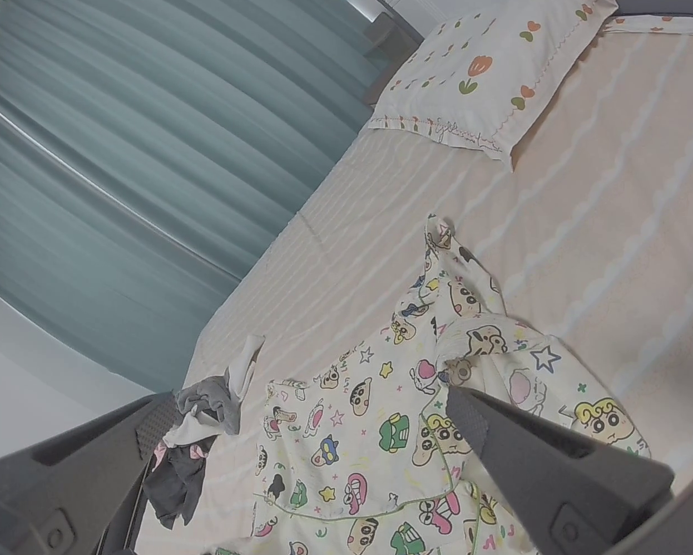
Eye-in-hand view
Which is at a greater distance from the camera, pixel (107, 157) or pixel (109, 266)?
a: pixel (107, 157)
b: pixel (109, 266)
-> b
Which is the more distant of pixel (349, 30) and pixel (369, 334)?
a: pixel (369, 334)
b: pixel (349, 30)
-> b
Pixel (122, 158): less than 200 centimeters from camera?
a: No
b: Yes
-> b
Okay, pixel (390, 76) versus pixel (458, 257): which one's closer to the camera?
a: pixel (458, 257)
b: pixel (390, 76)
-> a
